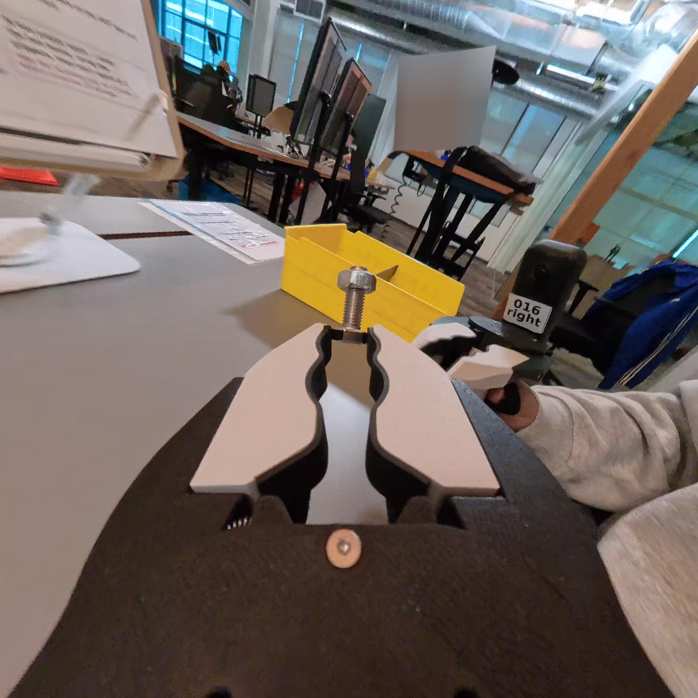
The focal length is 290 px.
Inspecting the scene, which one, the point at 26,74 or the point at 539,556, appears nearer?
the point at 539,556

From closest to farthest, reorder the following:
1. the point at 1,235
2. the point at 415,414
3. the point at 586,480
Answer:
the point at 415,414
the point at 586,480
the point at 1,235

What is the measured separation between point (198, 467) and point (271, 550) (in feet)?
0.094

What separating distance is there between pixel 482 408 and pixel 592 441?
30.9 centimetres

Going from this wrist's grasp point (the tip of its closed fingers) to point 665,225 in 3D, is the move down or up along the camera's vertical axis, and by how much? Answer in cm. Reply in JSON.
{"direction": "up", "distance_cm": 192.1}

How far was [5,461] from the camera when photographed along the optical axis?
0.184 metres

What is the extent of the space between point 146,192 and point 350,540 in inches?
138.75

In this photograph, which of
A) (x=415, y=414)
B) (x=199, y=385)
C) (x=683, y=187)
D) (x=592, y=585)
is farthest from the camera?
(x=683, y=187)

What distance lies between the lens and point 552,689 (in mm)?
37

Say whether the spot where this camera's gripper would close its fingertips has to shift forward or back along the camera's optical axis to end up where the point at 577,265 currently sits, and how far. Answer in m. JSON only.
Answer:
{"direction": "forward", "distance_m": 0.090}

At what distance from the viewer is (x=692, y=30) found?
235.3 cm

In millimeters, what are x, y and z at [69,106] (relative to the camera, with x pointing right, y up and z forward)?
(-256, 222, 268)

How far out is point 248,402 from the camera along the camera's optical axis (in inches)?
3.35

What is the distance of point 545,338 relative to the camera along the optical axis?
278 millimetres

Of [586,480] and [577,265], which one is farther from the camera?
[586,480]

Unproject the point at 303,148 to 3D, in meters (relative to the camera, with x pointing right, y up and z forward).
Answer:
(-0.670, 2.920, 4.265)

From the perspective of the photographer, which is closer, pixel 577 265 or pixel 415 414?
pixel 415 414

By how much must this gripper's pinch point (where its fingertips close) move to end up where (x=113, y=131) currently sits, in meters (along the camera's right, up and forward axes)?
(-0.241, 0.215, 0.158)

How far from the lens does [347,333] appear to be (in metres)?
0.135

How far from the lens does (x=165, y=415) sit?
24.8 centimetres

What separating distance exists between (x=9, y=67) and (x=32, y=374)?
0.245m

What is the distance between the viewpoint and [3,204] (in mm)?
413

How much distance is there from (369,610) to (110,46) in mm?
484

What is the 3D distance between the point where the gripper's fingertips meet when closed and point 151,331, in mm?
278

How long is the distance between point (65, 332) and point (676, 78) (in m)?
3.244

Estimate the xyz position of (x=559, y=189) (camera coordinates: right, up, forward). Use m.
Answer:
(3.330, 2.526, 4.629)

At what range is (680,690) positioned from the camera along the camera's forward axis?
0.578ft
